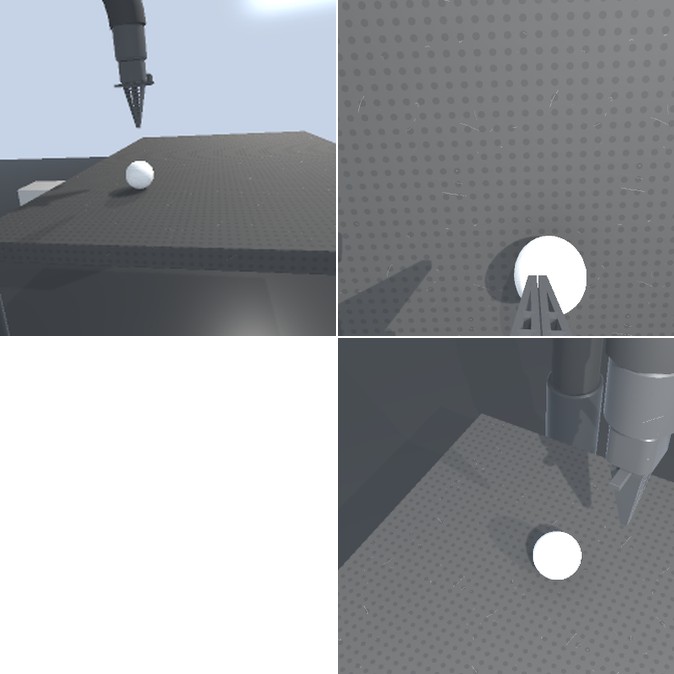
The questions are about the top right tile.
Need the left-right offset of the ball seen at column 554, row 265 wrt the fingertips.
Looks like 1.5 centimeters right.
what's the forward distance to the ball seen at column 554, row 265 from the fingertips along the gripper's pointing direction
7.0 centimeters forward.
